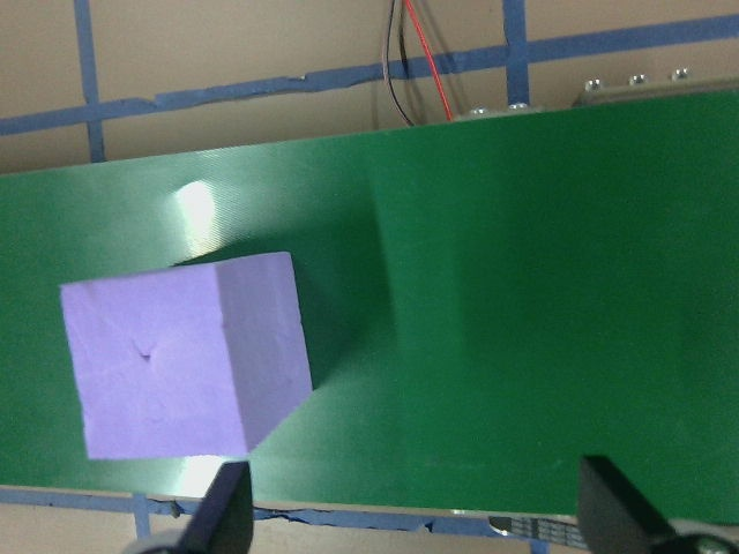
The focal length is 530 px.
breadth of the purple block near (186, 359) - 8 centimeters.
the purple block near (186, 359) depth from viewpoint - 16 centimeters.
